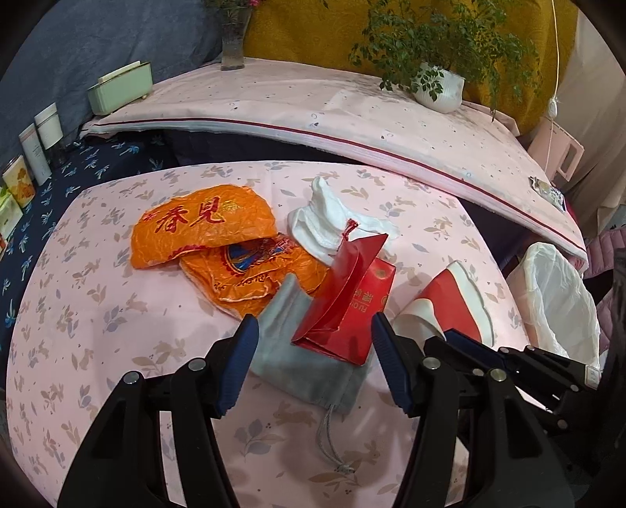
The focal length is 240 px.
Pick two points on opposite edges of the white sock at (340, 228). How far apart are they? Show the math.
True size ≈ 5.9 cm
Edge pixels: (319, 261), (352, 210)
Size in pixels = √((352 − 319)² + (261 − 210)²) = 61 px
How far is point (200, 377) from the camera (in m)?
0.07
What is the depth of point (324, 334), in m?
0.16
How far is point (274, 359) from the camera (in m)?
0.15
